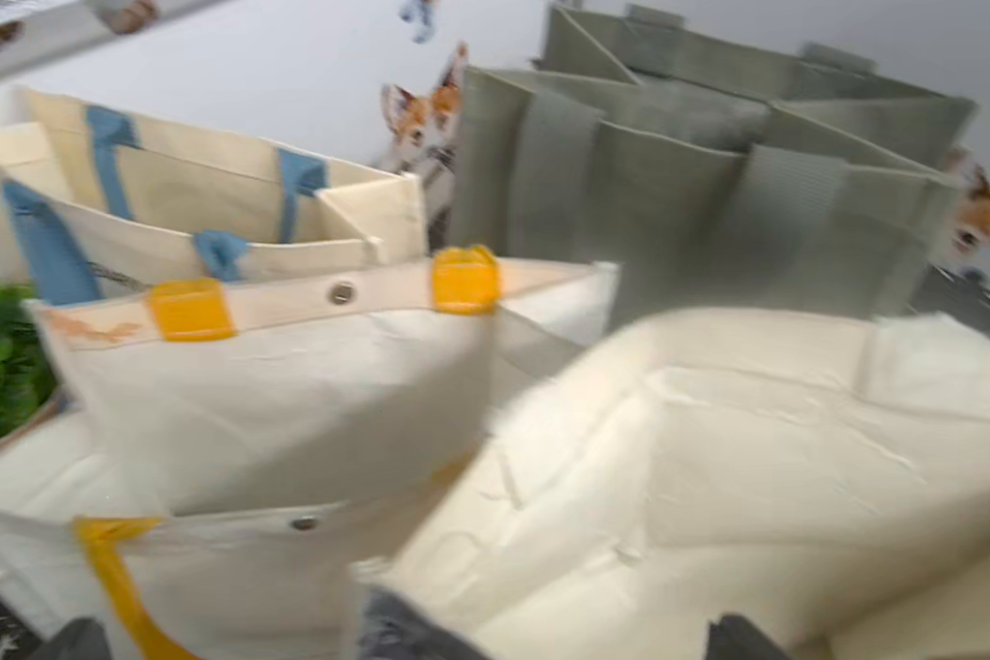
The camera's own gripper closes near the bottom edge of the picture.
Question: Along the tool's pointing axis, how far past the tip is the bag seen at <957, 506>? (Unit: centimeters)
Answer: 14.6cm

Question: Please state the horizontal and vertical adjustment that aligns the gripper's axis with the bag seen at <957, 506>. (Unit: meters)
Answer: Right by 0.234m, down by 0.117m

